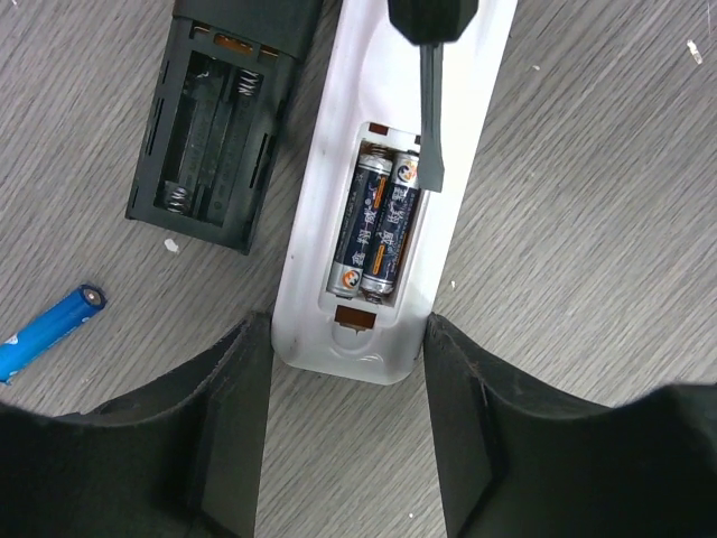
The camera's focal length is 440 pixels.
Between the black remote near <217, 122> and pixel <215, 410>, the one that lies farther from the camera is the black remote near <217, 122>.
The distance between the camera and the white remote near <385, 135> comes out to 0.13 meters.
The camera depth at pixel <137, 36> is 0.13 meters.
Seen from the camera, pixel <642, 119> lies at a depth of 0.15 meters.
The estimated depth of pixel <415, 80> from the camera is 0.12 meters.
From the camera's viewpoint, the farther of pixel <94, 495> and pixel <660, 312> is pixel <660, 312>.
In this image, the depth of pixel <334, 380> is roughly 0.16 meters.
